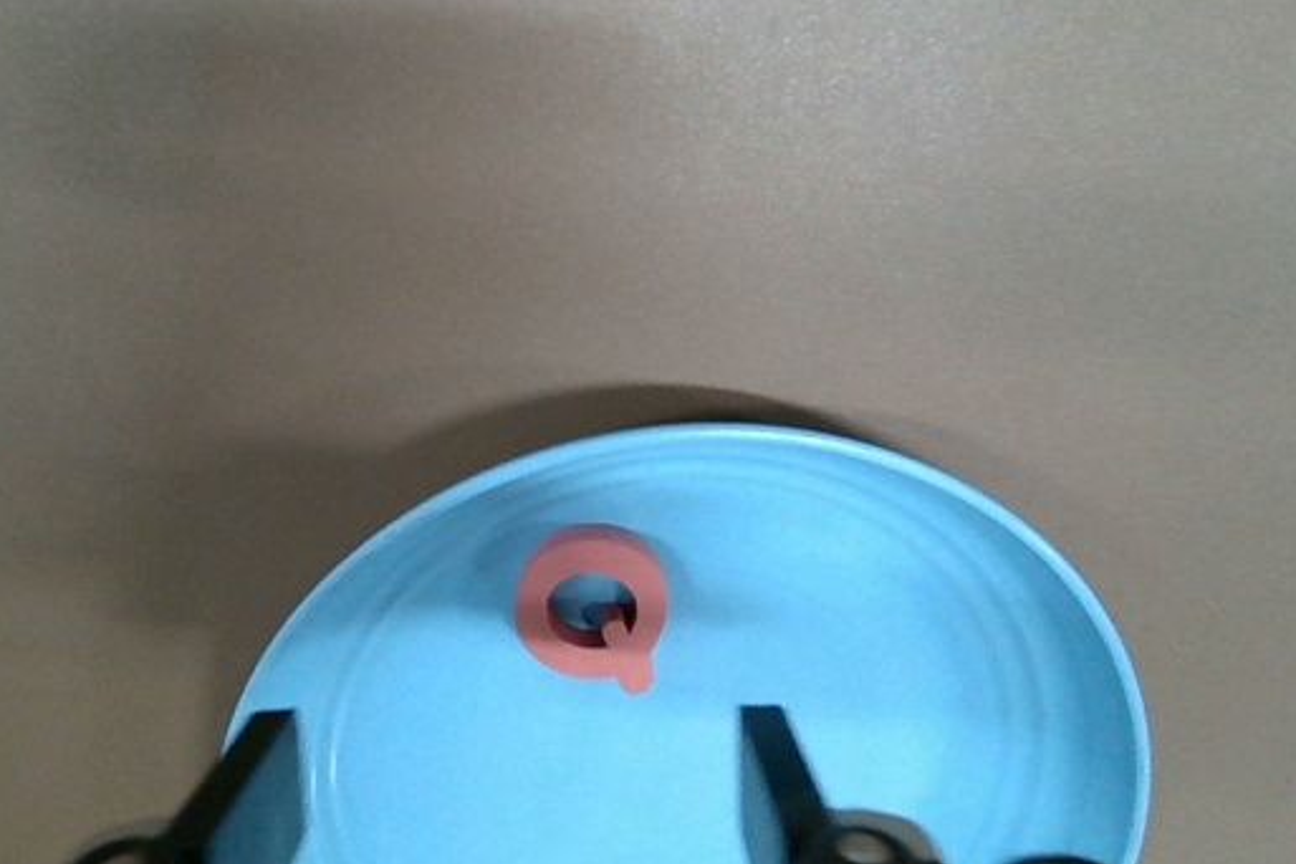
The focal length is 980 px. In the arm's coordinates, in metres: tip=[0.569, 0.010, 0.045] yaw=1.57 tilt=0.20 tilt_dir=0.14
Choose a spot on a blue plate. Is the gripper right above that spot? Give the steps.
Blue plate: at (524, 822)
Going straight down, the gripper lands at: (523, 621)
Offset right in the image ~ -0.002 m
Offset up in the image ~ -0.056 m
Image right, in the arm's axes = (cos(yaw), sin(yaw)) = (cos(1.57), sin(1.57)) = (0.001, 1.000)
Image up, in the arm's axes = (-sin(yaw), cos(yaw)) = (-1.000, 0.001)
Move = offset right * image right + offset up * image up = -0.002 * (0.001, 1.000) + (-0.056) * (-1.000, 0.001) = (0.056, -0.002) m
Target = tip + move = (0.569, 0.010) + (0.056, -0.002) = (0.625, 0.008) m
Length of the move = sqrt(0.056**2 + (-0.002)**2) = 0.056 m
Lined up (within 0.02 m)? 0.056 >= 0.02, so no
